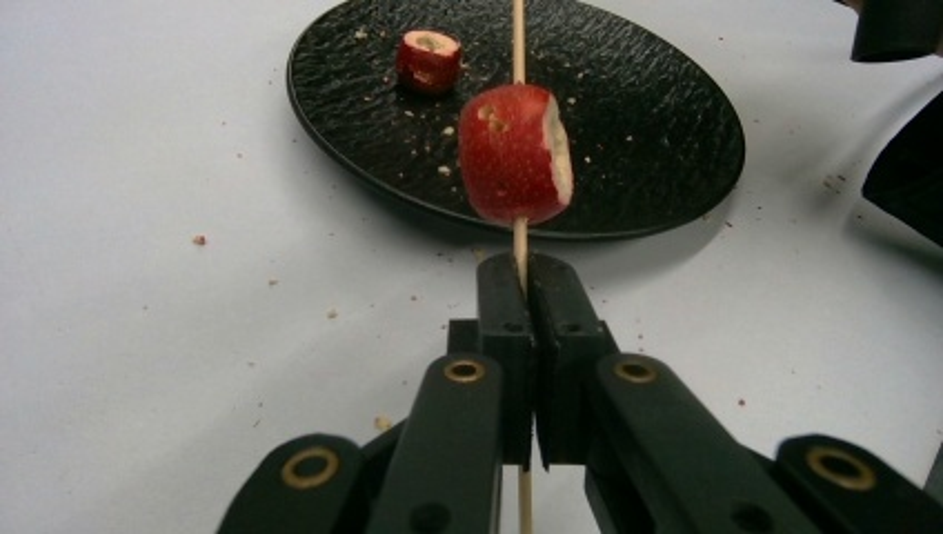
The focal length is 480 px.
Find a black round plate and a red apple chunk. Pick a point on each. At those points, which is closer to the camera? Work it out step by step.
Black round plate: at (668, 145), depth ≈ 22.1 cm
Red apple chunk: at (514, 156), depth ≈ 8.6 cm
Comparison: 8.6 < 22.1
Answer: red apple chunk
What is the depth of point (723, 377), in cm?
16.0
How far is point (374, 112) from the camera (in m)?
0.206
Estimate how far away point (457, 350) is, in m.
0.084
